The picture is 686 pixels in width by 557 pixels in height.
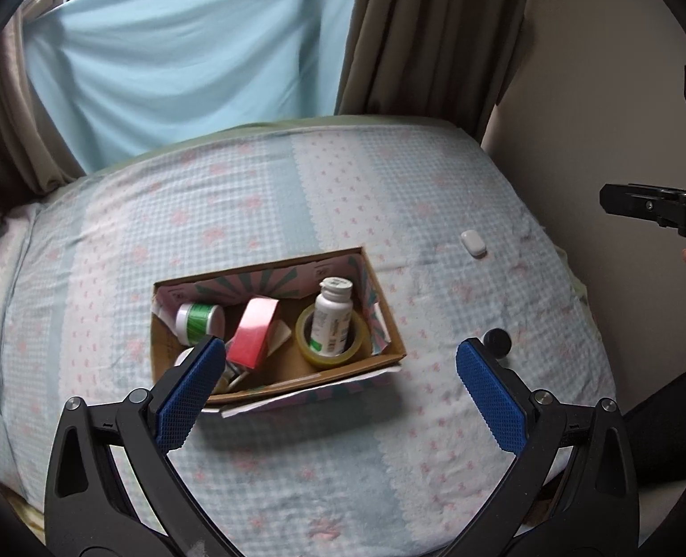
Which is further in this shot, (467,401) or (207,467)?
(467,401)

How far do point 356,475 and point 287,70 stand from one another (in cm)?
107.6

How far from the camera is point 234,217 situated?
535mm

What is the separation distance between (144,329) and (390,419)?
1.477 feet

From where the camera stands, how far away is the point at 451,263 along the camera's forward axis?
52.9cm

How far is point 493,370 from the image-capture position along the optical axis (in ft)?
0.279

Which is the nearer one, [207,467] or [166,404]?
[166,404]

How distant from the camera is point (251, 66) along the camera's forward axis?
0.663 metres

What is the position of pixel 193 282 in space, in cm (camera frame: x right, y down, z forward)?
(-21.9, 0.7, 36.3)

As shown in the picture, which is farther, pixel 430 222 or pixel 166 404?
pixel 430 222

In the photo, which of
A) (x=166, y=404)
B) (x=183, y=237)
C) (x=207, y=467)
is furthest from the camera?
(x=183, y=237)

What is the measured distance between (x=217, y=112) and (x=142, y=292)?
68.9cm

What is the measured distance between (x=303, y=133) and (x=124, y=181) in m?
0.542

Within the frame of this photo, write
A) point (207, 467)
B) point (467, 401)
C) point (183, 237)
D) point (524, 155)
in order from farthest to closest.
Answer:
point (524, 155)
point (183, 237)
point (467, 401)
point (207, 467)

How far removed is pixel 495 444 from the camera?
34.8 centimetres

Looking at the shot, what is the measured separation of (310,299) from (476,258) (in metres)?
0.361

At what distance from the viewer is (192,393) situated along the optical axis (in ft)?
0.266

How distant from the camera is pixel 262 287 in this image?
416mm

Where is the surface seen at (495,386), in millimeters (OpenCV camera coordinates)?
(52, 37, 79)

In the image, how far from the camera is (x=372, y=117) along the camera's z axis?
0.771m

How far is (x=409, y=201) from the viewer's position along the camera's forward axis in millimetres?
602

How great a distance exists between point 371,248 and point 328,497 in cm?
44.4

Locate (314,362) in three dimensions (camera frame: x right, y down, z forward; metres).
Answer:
(-0.042, 0.123, 0.389)
